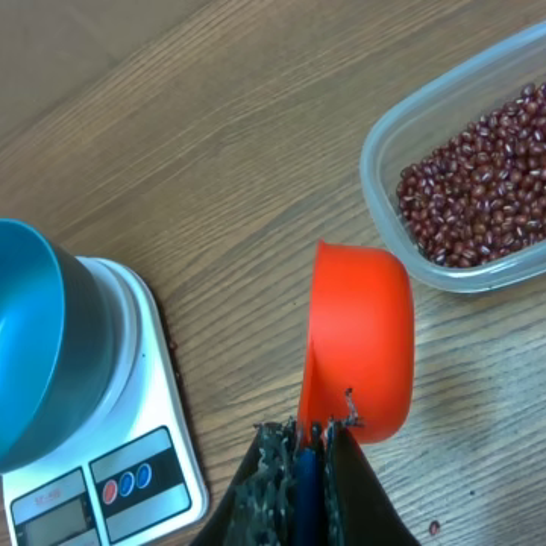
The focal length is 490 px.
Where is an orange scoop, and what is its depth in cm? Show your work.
Location: (360, 325)
Edge pixels: (309, 339), (413, 350)
Size in pixels = sqrt((413 - 309)**2 + (350 - 339)**2) = 105 px
Physical size ~ 2.8 cm
Distance = focal length * physical size / size in pixels = 490 * 2.8 / 105 = 13.1 cm
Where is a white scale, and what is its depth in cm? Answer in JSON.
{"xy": [109, 492], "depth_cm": 32.8}
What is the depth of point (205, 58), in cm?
45.3
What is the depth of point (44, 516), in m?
0.34
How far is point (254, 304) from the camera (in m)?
0.35
